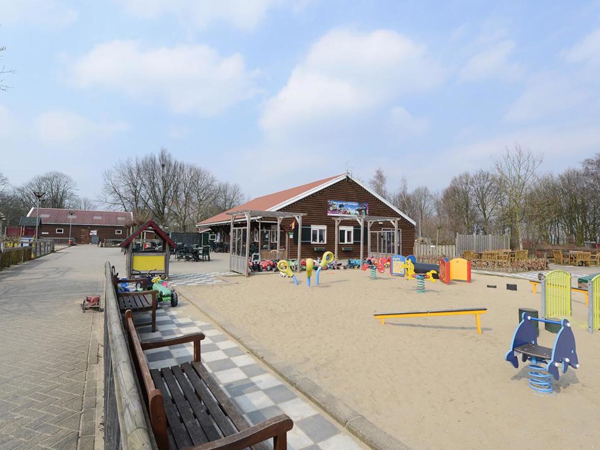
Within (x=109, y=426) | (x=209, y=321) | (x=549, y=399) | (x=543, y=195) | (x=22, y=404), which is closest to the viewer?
(x=109, y=426)

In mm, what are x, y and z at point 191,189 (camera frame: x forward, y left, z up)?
(43832, 14569, 4695)

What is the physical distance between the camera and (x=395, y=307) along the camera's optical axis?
28.6ft

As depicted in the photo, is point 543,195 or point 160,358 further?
point 543,195

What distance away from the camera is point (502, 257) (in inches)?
753

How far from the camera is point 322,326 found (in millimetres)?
6716

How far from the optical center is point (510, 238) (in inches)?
1141

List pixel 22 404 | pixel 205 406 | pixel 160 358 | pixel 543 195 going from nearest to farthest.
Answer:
pixel 205 406 → pixel 22 404 → pixel 160 358 → pixel 543 195

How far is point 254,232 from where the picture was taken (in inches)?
935

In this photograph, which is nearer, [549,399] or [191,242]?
[549,399]

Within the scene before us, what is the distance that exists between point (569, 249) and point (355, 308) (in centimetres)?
2483

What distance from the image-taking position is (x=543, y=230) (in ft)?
112

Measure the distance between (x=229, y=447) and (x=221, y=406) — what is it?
1050 millimetres

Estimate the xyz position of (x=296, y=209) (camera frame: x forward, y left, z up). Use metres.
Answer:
(21.73, 0.28, 1.04)

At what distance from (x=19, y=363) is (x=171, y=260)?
18.0 metres

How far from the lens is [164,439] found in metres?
1.61

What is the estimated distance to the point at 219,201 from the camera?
168 ft

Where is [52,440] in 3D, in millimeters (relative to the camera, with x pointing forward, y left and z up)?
(2729, 2127, -1848)

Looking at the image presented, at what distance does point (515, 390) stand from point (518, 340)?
69 cm

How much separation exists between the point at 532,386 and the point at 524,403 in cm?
53

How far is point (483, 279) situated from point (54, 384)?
15.5m

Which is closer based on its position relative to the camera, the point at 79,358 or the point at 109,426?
the point at 109,426

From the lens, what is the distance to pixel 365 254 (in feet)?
80.2
